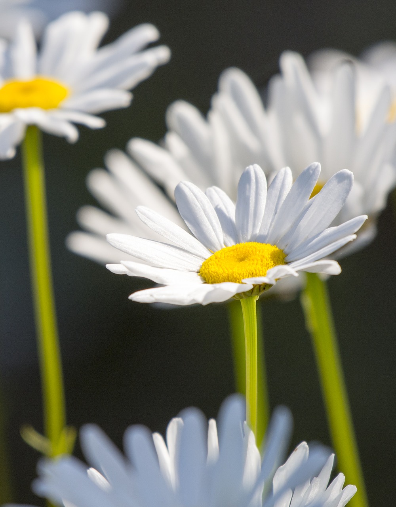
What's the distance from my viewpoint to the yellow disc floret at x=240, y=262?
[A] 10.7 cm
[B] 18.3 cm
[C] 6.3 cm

B

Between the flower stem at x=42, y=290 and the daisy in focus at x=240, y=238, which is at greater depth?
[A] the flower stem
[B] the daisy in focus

A

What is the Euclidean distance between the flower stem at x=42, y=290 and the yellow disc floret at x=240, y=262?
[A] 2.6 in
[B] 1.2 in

A

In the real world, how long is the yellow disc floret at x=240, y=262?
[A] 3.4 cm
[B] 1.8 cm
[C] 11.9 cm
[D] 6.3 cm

B

